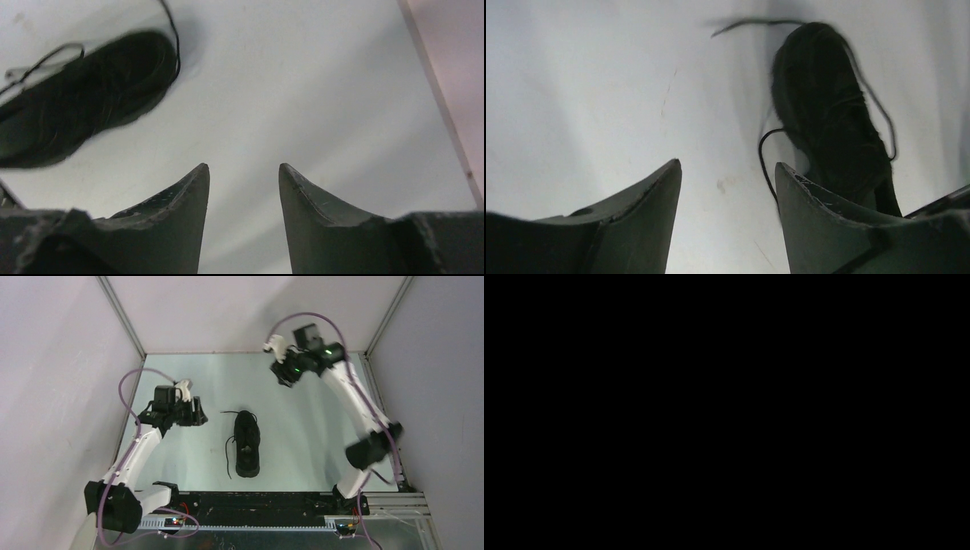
Is the shoe near (85, 94) sitting left or right of the fingertips?
left
